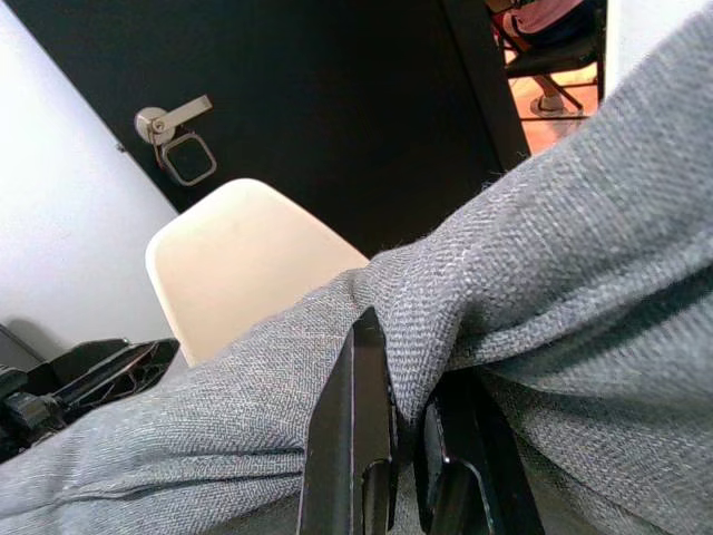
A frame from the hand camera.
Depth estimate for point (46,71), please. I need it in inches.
Looks like 30.8 inches.
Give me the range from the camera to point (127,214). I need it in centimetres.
Roughly 90.4 centimetres from the viewpoint.
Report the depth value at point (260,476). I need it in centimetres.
10.2 centimetres, roughly.
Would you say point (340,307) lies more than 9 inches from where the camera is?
no
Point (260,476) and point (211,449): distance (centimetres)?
About 1.3 centimetres apart.
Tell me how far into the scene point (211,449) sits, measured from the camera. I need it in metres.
It's about 0.102 metres away.
